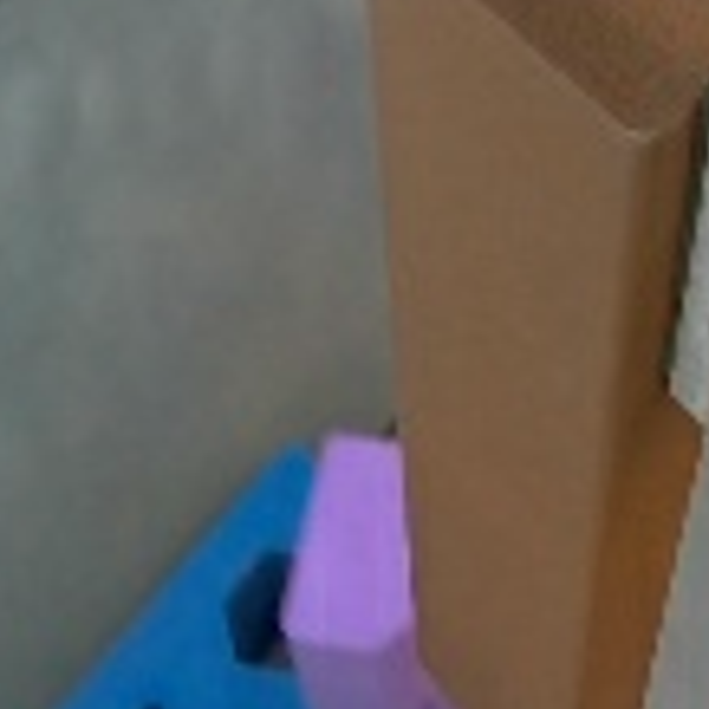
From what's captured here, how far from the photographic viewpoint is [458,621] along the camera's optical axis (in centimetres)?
20.8

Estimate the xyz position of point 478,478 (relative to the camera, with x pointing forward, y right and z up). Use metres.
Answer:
(0.172, 0.021, -0.016)

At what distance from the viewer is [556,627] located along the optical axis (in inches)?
6.80

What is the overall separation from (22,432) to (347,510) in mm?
187

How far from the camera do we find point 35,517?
0.438 metres

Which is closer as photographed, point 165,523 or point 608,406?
point 608,406

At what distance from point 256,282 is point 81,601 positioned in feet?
0.419

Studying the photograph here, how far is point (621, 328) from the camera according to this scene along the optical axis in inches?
4.72

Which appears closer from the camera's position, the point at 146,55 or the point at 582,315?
the point at 582,315

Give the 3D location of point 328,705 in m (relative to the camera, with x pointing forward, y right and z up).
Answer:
(0.305, -0.007, -0.079)

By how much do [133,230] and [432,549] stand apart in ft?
0.922

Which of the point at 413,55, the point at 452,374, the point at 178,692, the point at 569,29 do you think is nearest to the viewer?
the point at 569,29

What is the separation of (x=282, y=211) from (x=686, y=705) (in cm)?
24.4

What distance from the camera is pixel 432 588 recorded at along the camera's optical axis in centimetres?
21.2

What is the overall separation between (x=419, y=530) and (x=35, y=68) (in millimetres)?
296

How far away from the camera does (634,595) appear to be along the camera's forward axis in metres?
0.174

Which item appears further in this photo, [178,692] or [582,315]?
[178,692]

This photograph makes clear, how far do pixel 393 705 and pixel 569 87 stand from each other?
21.4 cm

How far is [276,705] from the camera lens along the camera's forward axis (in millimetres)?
386

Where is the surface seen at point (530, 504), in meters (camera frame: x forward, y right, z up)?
(0.161, 0.028, -0.018)

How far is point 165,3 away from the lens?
0.459 meters

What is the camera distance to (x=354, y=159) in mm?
494

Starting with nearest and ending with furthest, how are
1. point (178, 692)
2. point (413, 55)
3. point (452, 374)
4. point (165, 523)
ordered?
point (413, 55) < point (452, 374) < point (178, 692) < point (165, 523)
